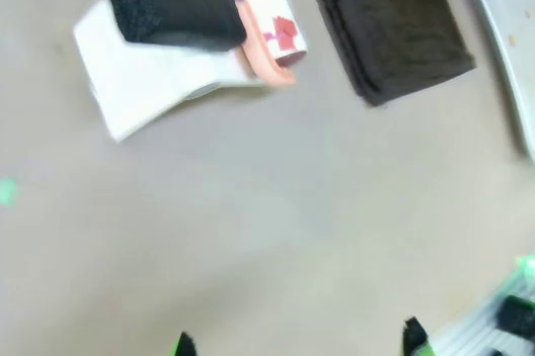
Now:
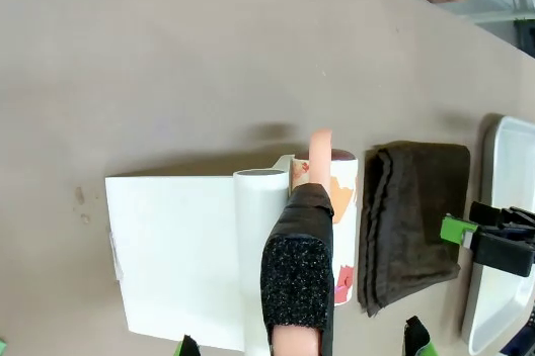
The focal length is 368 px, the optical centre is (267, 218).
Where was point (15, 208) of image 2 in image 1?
[12, 73]
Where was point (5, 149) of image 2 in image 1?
[1, 40]
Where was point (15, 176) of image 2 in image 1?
[10, 53]
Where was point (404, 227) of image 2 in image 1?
[370, 10]
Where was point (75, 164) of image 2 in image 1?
[49, 30]
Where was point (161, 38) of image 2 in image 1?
out of view
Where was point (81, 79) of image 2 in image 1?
out of view
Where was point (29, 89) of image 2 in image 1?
[11, 2]
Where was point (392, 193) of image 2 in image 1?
out of view
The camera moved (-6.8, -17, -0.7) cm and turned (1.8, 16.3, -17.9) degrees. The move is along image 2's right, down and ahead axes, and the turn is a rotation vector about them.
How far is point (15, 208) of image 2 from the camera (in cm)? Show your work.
Match in image 1: (12, 73)
Lens distortion: too large to triangulate
Estimated depth ~ 17.8 cm
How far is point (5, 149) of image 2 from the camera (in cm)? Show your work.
Match in image 1: (1, 40)
Lens distortion: too large to triangulate
Estimated depth ~ 16.9 cm
